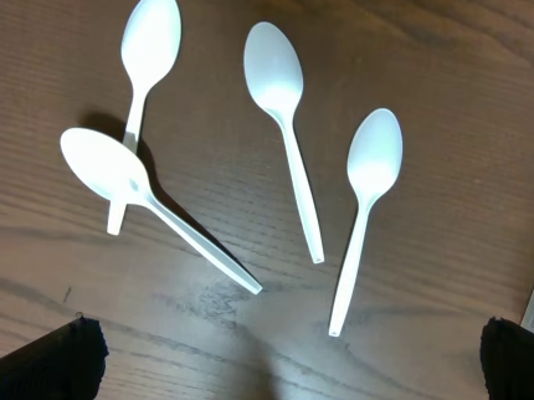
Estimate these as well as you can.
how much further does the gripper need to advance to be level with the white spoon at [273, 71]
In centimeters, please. 20.5 centimeters
